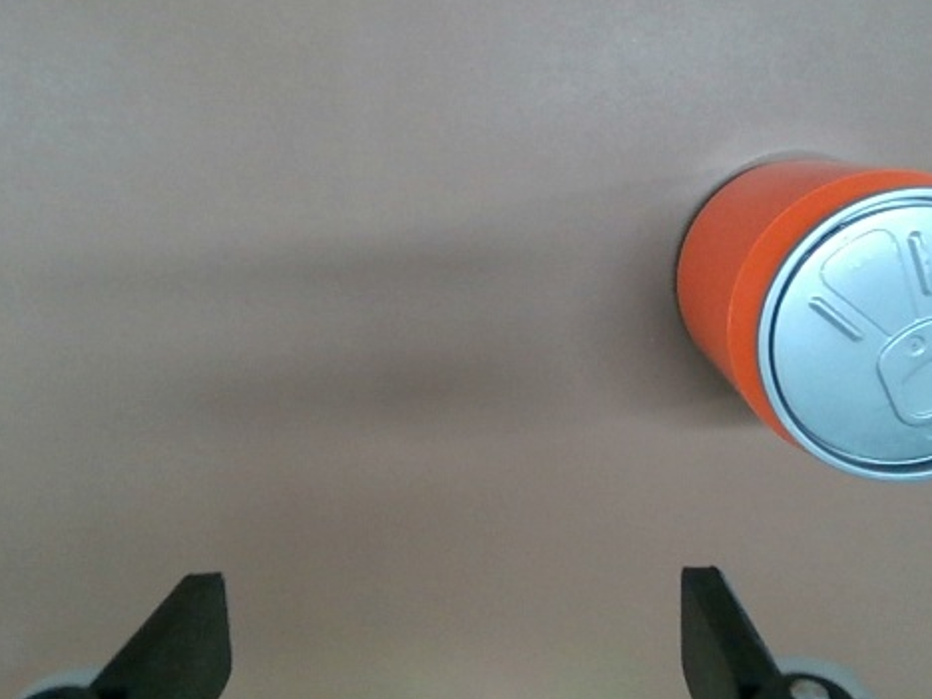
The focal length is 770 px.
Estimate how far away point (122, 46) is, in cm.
59.5
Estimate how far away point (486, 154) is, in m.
0.594
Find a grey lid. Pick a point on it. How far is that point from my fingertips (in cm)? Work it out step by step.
Where the fingertips would meet: at (456, 580), depth ~ 16.4 cm
Grey lid: at (911, 331), depth ~ 41.8 cm
Ahead = object depth - fingertip depth = 41.8 - 16.4 = 25.4 cm
Right of the fingertips ~ 23.1 cm
Down from the fingertips ~ -4.2 cm
Total distance = sqrt(ahead**2 + right**2 + down**2) = sqrt(25.4**2 + 23.1**2 + (-4.2)**2) = 34.6 cm
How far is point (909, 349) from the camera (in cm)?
42.1
